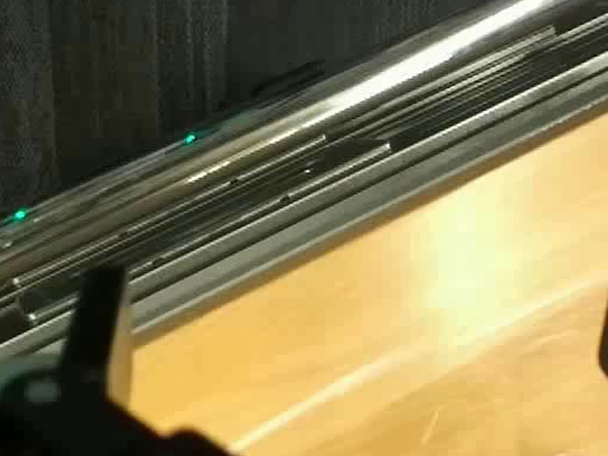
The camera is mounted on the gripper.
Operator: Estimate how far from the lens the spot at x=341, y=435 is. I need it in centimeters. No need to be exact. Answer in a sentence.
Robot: The camera is separated from the spot at x=341, y=435 by 37 cm.
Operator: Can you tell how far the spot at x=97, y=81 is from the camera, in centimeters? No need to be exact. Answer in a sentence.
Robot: The scene depth at the spot at x=97, y=81 is 114 cm.
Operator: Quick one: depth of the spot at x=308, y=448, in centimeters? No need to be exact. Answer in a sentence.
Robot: The camera is separated from the spot at x=308, y=448 by 36 cm.
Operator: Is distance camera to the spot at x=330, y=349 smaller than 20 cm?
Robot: No.
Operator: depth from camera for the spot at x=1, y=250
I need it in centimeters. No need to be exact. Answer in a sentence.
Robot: From the look of it, the spot at x=1, y=250 is 32 cm from the camera.
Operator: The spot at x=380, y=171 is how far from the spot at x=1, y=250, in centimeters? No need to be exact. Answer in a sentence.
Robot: In the real scene, the spot at x=1, y=250 and the spot at x=380, y=171 are separated by 17 cm, point to point.
